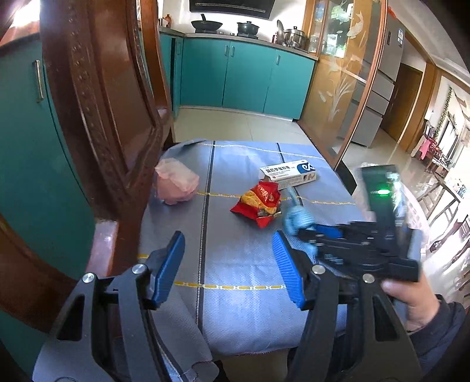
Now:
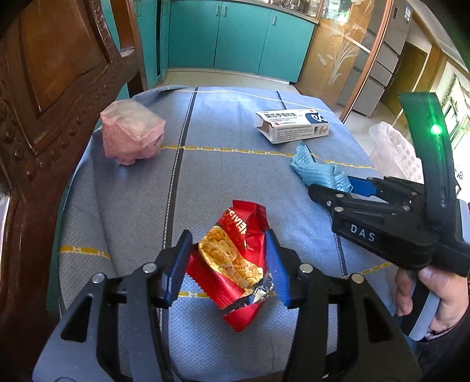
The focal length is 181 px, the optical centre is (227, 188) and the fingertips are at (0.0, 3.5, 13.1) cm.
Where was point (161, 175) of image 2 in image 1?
[194, 213]
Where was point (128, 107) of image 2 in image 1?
[174, 166]
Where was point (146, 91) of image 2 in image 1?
[176, 145]
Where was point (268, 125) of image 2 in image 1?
[268, 178]
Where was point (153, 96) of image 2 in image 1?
[180, 148]
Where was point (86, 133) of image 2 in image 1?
[149, 182]
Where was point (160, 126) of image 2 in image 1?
[196, 180]
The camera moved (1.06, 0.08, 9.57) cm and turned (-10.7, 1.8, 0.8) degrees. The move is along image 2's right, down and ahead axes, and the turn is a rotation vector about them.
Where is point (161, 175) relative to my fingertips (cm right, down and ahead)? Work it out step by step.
Match in image 1: (194, 213)
Lens distortion: too large to triangulate
Depth ≈ 17.8 cm
Right of the camera ≈ -6.9 cm
Down from the camera ≈ -1.4 cm
From the fingertips = (right, down, depth) - fingertips = (-6.9, -1.4, 17.8) - (0.0, 3.5, 13.1) = (-6.9, -4.9, 4.7) cm
Between the fingers? no
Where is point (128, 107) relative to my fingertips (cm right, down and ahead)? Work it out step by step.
Match in image 1: (174, 166)
Lens distortion: too large to triangulate
Depth ≈ 14.4 cm
Right of the camera ≈ -9.7 cm
Down from the camera ≈ -7.9 cm
From the fingertips = (right, down, depth) - fingertips = (-9.7, -7.9, 14.4) - (0.0, 3.5, 13.1) = (-9.7, -11.4, 1.3) cm
Between the fingers? no
